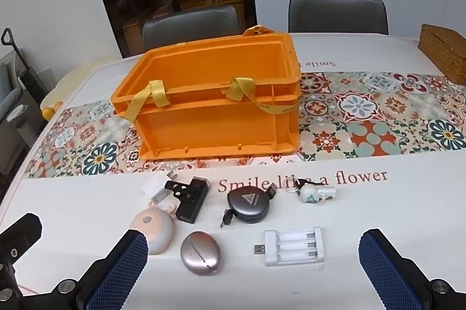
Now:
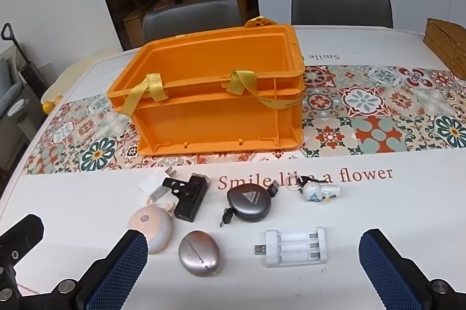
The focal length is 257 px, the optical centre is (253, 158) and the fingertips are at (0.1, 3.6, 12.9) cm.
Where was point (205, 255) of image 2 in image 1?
[207, 254]
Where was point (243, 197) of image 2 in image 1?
[242, 199]
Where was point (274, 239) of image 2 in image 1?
[273, 239]
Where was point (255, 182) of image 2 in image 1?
[254, 184]
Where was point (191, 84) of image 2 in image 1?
[193, 90]
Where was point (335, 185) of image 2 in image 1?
[331, 187]
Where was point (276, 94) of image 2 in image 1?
[274, 100]
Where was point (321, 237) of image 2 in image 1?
[318, 237]
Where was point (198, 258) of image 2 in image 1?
[200, 257]
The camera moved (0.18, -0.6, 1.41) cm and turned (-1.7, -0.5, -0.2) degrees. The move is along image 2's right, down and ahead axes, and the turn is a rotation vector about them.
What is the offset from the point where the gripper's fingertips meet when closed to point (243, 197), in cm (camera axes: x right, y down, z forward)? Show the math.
Same point in image 1: (242, 199)
Lens distortion: small
Corrected for the turn = (242, 199) rotated by (1.7, 0.5, 0.2) degrees = (244, 191)
Shift in y = 191 - 197 = -6 px, too small to triangulate
Depth: about 33.7 cm
Right of the camera = (x - centre x) * depth / focal length = (243 - 253) * 33.7 / 257 = -1.3 cm
Down from the camera = (y - centre y) * depth / focal length = (197 - 158) * 33.7 / 257 = 5.1 cm
From the fingertips = (right, down, depth) - fingertips = (-1.3, 5.1, 33.7) - (0.1, 3.6, 12.9) = (-1.4, 1.5, 20.8) cm
If I closed now, would that point be between the fingertips? no
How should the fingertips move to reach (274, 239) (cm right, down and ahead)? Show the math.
Same point in image 1: (273, 239)
Lens distortion: small
Corrected for the turn = (273, 239) rotated by (1.7, 0.5, 0.2) degrees = (275, 231)
Shift in y = 231 - 239 = -8 px, too small to triangulate
Depth: about 31.0 cm
Right of the camera: about 2.7 cm
Down from the camera: about 10.1 cm
From the fingertips = (right, down, depth) - fingertips = (2.7, 10.1, 31.0) - (0.1, 3.6, 12.9) = (2.6, 6.5, 18.1) cm
If I closed now, would that point be between the fingertips? no
